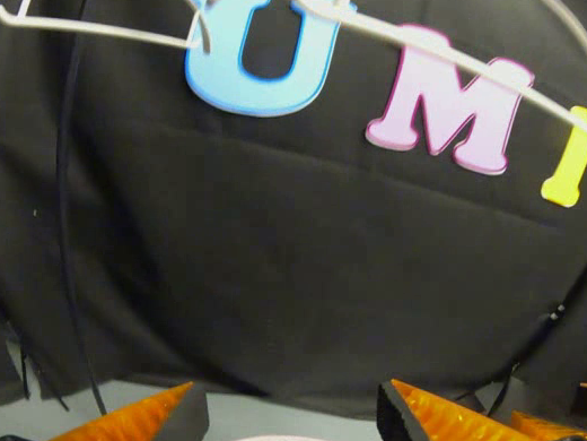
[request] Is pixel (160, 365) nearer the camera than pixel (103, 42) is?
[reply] no
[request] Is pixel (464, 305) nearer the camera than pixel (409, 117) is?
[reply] no
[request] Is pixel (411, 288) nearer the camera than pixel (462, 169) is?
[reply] no
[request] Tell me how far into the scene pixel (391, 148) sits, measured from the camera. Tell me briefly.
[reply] 68.8 centimetres from the camera.
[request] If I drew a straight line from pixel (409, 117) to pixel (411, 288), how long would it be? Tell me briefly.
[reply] approx 46.9 centimetres
